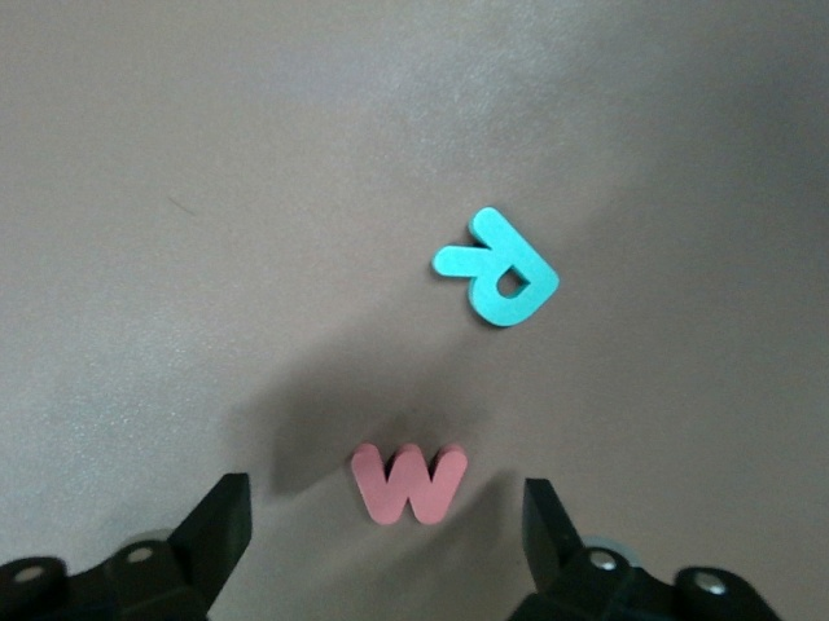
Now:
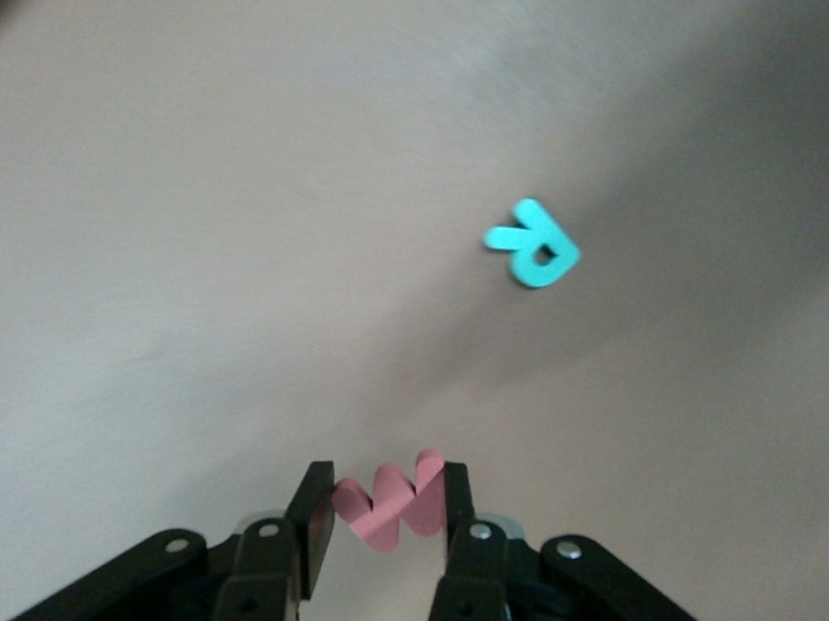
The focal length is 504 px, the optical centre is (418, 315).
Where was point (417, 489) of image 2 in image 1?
moved
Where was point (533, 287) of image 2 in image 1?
[498, 327]
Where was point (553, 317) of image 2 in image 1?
[528, 365]
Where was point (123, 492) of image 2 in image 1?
out of view
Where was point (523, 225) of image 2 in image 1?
[483, 243]
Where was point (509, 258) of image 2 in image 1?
[465, 287]
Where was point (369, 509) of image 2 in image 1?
moved
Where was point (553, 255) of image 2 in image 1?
[523, 283]
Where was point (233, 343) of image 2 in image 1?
[94, 413]
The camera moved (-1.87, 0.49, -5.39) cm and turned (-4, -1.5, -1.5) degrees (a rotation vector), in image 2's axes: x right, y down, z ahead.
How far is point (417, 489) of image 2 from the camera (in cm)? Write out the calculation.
Match in image 1: it moved, so can't triangulate
Estimated depth ≈ 14.9 cm
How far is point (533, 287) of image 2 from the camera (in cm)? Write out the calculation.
Match in image 1: (498, 327)
Lens distortion: small
With the camera's turn undone = (498, 327) rotated by (4, 1.5, 1.5) degrees = (512, 294)
Shift in x = 512 - 533 = -21 px
Pixels from centre = 512 - 418 = 94 px
Depth = (focal length × move right - pixels from centre × move ahead) / shift = (504 × (-1.87) - 94 × (-5.39)) / (-21) = (-942.48 - (-506.66)) / (-21) = -435.82 / (-21) = 20.8 cm
